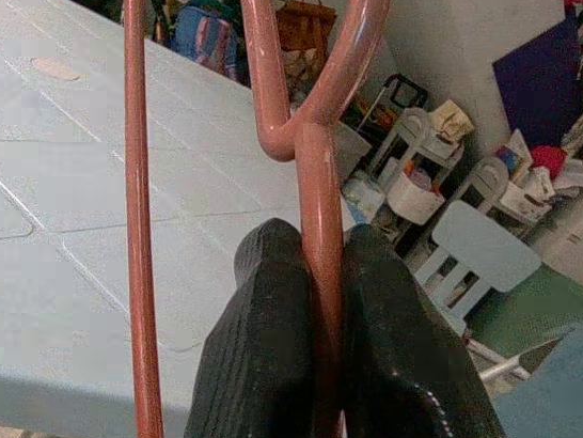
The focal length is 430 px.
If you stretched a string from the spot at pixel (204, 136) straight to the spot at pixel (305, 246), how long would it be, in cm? 50.3 centimetres.
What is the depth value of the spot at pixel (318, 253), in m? 0.080 metres.
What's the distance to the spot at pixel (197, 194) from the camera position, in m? 0.408 metres.
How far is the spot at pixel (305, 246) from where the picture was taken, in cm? 8.2 centimetres.
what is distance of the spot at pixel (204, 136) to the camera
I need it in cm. 55.9 centimetres.
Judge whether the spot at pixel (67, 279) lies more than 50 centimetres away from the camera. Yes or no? No.
